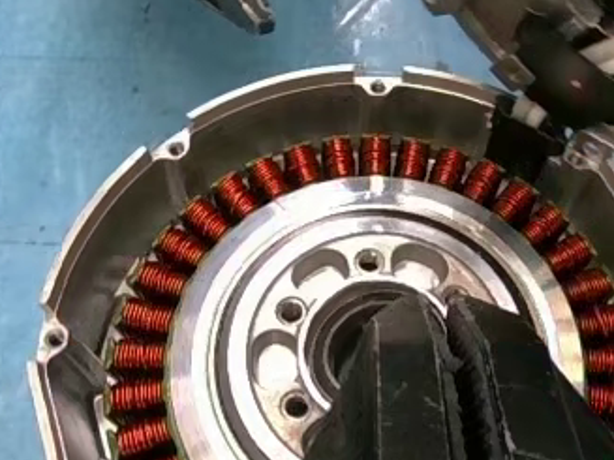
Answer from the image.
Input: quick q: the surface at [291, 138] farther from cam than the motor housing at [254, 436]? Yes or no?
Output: Yes
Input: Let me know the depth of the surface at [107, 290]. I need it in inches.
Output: The depth is 4.8 in.
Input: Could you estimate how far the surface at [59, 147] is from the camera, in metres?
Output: About 0.155 m.
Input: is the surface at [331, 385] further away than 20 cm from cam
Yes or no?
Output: No
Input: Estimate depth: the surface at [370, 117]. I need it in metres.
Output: The surface at [370, 117] sits about 0.132 m away.
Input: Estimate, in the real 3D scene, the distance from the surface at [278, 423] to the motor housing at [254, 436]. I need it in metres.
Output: Approximately 0.004 m.
